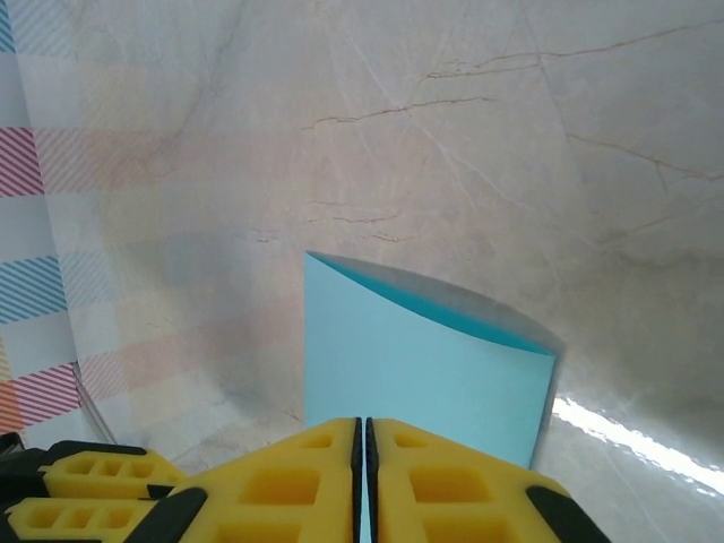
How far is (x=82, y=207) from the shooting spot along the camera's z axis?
0.423 meters

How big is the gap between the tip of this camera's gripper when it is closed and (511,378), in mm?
44

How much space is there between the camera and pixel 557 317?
101 mm

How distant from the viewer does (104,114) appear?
0.313 metres

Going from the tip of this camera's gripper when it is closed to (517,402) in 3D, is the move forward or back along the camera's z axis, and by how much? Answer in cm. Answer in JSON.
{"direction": "forward", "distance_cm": 2.0}

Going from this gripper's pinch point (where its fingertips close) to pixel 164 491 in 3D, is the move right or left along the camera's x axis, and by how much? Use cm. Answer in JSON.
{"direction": "left", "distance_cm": 8.1}

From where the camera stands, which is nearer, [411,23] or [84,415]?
[411,23]

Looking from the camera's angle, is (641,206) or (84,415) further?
(84,415)

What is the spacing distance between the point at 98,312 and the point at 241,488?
47.5 cm

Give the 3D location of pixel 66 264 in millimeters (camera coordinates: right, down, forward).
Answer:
(-360, -11, 546)

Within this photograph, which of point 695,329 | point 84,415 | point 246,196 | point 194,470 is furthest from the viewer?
point 84,415

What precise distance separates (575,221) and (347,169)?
0.072 m

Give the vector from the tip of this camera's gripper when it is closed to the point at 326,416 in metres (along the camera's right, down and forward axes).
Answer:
(-0.014, 0.023, 0.088)

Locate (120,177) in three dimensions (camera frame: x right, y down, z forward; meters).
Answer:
(-0.168, -0.068, 0.314)

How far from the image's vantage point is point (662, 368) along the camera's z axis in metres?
0.087

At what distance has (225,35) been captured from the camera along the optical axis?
0.178 metres

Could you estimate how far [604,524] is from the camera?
4.04 inches

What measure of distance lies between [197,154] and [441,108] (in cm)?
14.6

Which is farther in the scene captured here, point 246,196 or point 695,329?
point 246,196

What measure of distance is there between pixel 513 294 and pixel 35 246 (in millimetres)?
696

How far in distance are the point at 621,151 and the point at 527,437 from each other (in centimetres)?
7.2

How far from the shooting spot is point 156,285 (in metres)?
0.304

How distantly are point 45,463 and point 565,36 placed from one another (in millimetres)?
234

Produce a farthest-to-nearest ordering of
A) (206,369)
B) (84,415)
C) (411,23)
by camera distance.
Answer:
(84,415), (206,369), (411,23)

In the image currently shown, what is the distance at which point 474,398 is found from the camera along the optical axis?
0.123m

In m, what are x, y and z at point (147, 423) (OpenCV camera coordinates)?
(-0.193, 0.139, 0.408)

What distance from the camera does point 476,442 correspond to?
0.412 ft
